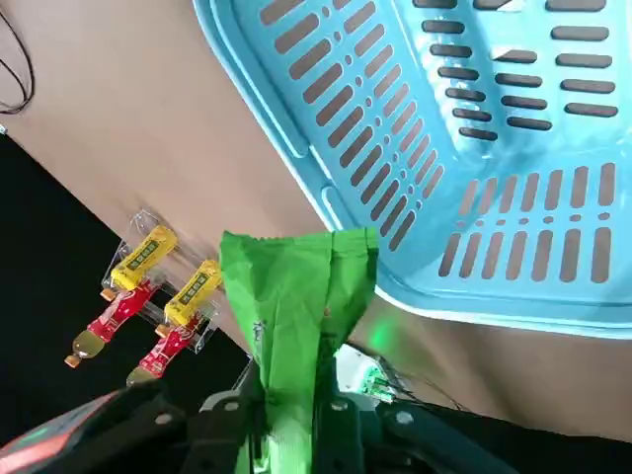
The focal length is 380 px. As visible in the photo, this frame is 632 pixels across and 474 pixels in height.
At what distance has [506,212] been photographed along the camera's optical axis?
1.077ft

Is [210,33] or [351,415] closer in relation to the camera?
[351,415]

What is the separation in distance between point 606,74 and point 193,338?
0.93 m

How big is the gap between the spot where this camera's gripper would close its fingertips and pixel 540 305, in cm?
19.7

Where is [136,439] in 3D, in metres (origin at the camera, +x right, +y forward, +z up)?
(-0.045, 0.094, -0.050)

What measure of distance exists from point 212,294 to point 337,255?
987 millimetres

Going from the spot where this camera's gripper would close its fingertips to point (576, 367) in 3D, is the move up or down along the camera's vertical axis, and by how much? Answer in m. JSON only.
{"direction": "down", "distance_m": 0.138}

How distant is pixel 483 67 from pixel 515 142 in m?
0.08

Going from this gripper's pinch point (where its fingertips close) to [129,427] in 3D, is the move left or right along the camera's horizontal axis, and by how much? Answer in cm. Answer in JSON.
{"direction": "left", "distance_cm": 4.1}

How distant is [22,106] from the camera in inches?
34.12

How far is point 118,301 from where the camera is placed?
910mm

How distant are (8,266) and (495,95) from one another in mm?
1219

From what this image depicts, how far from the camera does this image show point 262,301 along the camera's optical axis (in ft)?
0.42

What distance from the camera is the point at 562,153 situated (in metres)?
0.34

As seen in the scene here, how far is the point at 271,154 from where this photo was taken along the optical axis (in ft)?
1.85

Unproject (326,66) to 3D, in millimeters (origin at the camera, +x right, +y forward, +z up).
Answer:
(6, 268, 121)

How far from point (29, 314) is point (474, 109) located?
1.20 m

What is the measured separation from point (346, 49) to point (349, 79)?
21mm

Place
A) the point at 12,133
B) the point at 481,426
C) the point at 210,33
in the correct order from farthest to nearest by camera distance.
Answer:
the point at 12,133, the point at 481,426, the point at 210,33

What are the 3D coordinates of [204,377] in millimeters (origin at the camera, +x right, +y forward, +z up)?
(-370, 1253, -458)

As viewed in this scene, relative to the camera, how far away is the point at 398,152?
345 mm

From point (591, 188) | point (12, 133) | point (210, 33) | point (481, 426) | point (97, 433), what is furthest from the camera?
point (12, 133)

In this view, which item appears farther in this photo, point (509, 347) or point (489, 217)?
point (509, 347)

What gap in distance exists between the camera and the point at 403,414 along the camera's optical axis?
0.10 meters

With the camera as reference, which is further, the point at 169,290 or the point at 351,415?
the point at 169,290

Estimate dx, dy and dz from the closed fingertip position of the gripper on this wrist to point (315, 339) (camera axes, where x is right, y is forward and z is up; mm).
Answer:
(8, -33, 22)

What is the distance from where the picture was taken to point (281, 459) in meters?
0.12
